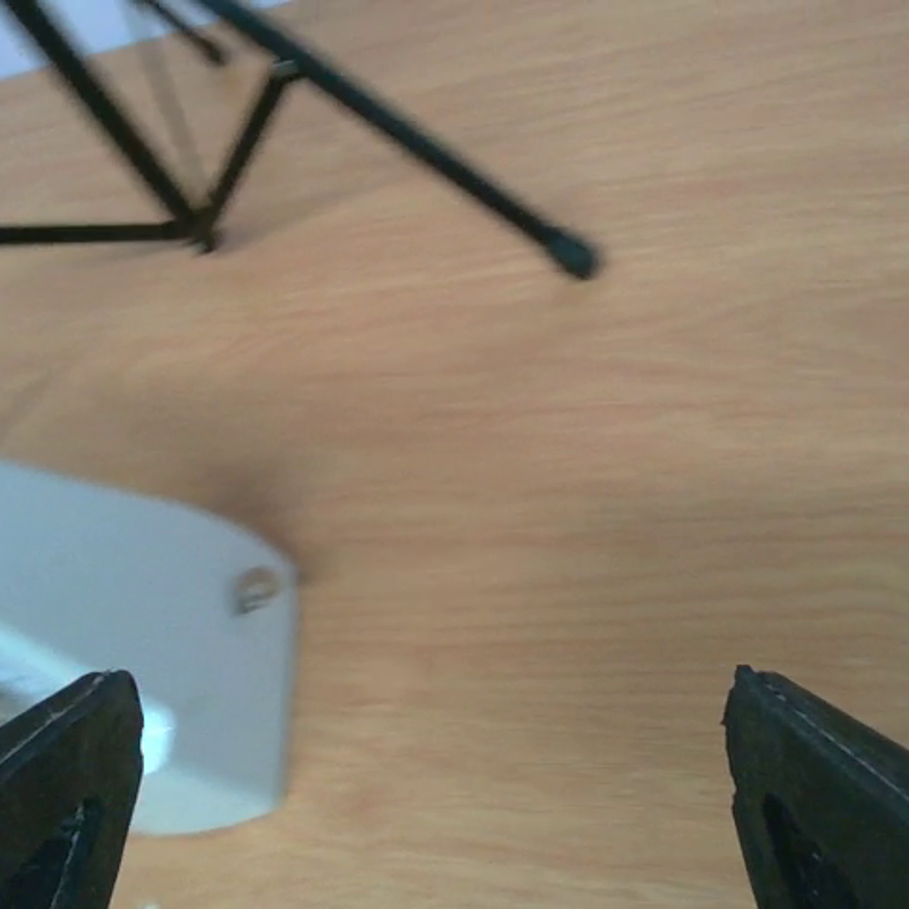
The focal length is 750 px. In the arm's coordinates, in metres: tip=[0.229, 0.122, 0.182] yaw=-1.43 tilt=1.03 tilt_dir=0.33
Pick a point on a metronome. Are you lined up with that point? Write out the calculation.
Metronome: pixel (53, 588)
Spot straight below the gripper: (598, 829)
Offset right in the picture ≈ -0.129 m
Offset up in the picture ≈ 0.053 m
Picture right, in the arm's axes = (cos(yaw), sin(yaw)) = (cos(-1.43), sin(-1.43)) = (0.140, -0.990)
Picture up, in the arm's axes = (-sin(yaw), cos(yaw)) = (0.990, 0.140)
Move = offset right * picture right + offset up * picture up = -0.129 * (0.140, -0.990) + 0.053 * (0.990, 0.140) = (0.034, 0.135) m
New position = tip + move = (0.229, 0.122) + (0.034, 0.135) = (0.263, 0.257) m
Distance to move = sqrt(0.034^2 + 0.135^2) = 0.139 m
Lined up (within 0.02 m)? 0.139 >= 0.02, so no
